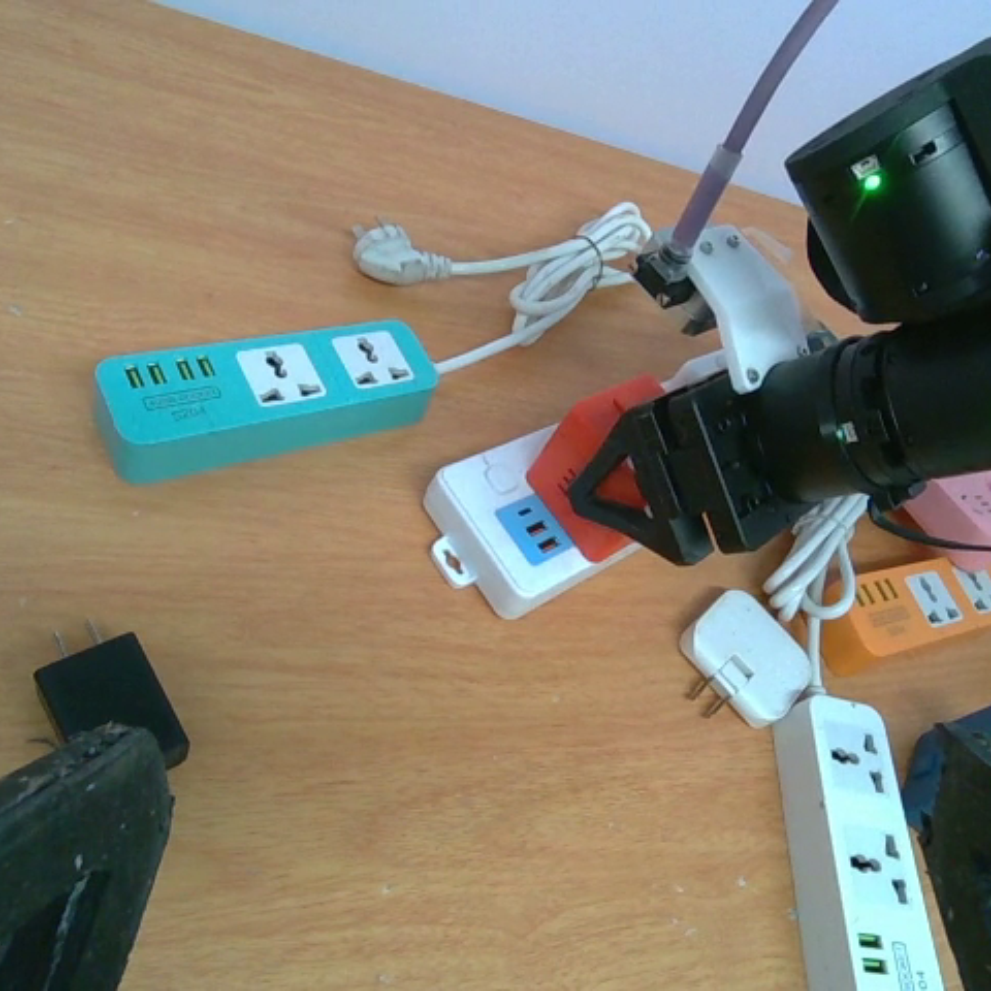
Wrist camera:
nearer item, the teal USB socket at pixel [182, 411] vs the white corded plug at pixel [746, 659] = teal USB socket
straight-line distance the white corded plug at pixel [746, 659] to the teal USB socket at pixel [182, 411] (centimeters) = 30.0
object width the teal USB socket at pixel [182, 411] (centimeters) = 5.7
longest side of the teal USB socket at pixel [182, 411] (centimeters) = 15.9
